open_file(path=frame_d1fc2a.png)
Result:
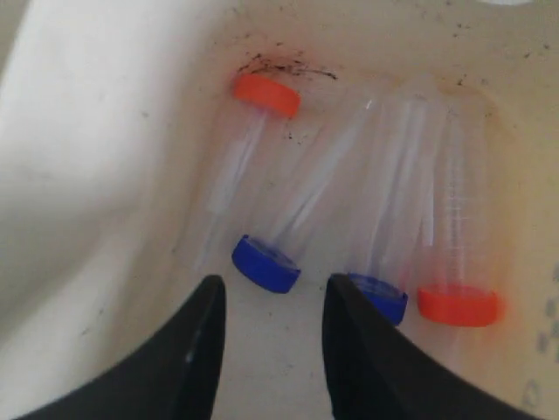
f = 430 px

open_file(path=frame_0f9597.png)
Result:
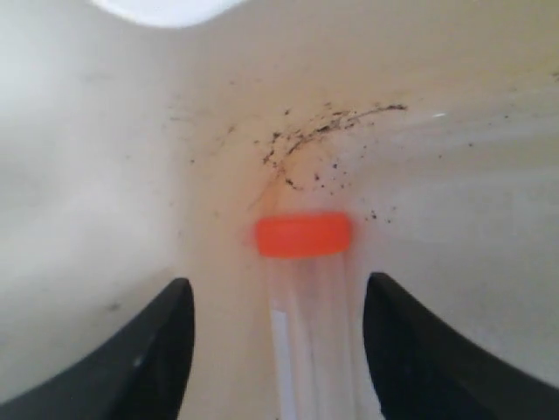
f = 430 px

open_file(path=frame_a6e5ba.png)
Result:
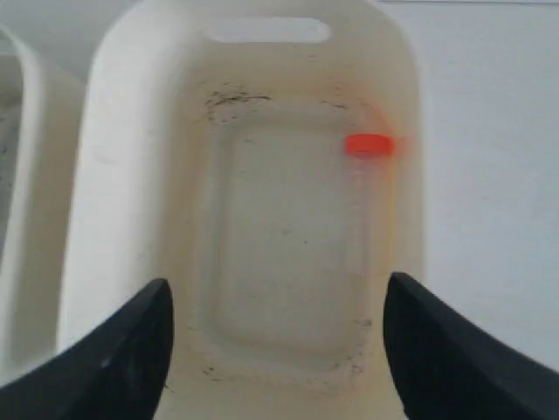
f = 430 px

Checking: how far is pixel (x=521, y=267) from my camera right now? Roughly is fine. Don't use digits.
three hundred five millimetres
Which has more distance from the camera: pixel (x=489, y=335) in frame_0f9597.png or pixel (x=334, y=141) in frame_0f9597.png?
pixel (x=334, y=141) in frame_0f9597.png
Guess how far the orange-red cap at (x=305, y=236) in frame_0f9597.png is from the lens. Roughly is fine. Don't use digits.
one hundred fifty-three millimetres
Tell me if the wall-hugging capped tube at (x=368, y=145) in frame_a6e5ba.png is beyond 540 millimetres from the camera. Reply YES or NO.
NO
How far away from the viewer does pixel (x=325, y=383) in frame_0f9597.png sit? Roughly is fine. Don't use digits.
one hundred sixty-five millimetres
